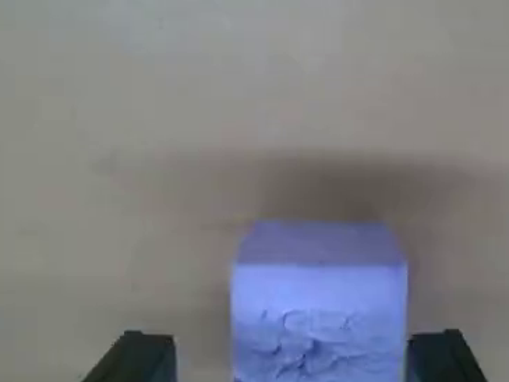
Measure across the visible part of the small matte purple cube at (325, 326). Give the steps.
Real size ≈ 5.6 cm
Edges: (232, 326), (405, 326)
Size in pixels = 405 − 232 = 173 px
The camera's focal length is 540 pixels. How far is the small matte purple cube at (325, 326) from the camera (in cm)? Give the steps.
Depth = focal length × real size / size in pixels = 540 × 5.6 / 173 = 17.5 cm
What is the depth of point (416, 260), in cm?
23.5
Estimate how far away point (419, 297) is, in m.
0.238
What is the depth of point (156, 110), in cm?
22.2
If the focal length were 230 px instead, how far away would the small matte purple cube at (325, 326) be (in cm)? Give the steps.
Depth = focal length × real size / size in pixels = 230 × 5.6 / 173 = 7.4 cm
